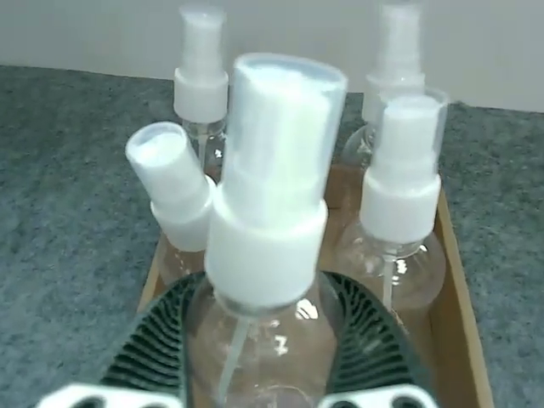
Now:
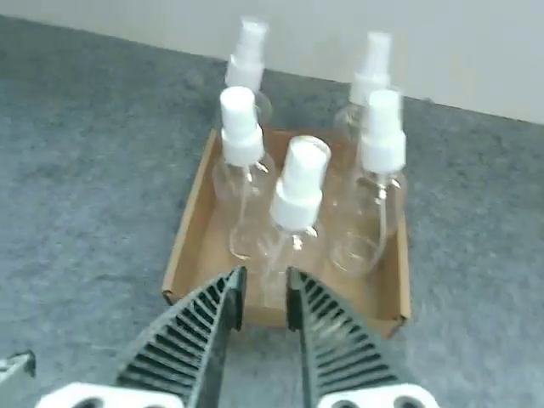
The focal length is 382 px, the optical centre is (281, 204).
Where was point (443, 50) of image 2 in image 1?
[478, 38]
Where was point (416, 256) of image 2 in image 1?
[484, 333]
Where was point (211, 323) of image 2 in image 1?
on the gripper
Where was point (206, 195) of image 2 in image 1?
hidden
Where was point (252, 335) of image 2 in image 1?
out of view
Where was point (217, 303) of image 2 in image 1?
on the gripper
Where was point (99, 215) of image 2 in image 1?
[38, 307]
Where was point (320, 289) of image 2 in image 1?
on the gripper
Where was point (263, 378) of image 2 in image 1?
out of view
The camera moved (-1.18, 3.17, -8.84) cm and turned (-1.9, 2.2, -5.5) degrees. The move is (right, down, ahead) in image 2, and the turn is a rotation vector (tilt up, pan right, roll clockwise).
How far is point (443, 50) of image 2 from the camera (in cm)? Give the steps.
In image 1: (478, 38)
Lens distortion: small
Corrected for the turn = (478, 38) rotated by (1.9, -2.2, 5.5) degrees = (478, 45)
Parallax in x = 478 − 443 = 35 px
Pixels from centre = 478 − 281 = 197 px
Depth = (focal length × move right − pixels from centre × move ahead) / parallax = (382 × (-1.18) − 197 × (-8.84)) / 35 = (-450.76 − (-1741.48)) / 35 = 1290.72 / 35 = 36.9 cm
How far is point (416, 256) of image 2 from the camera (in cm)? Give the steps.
In image 1: (484, 333)
Lens distortion: small
Corrected for the turn = (484, 333) rotated by (1.9, -2.2, 5.5) degrees = (451, 334)
Parallax in y = 334 − 256 = 78 px
Pixels from centre = 334 − 204 = 130 px
Depth = (focal length × move down − pixels from centre × move ahead) / parallax = (382 × 3.17 − 130 × (-8.84)) / 78 = (1210.94 − (-1149.2)) / 78 = 2360.14 / 78 = 30.3 cm
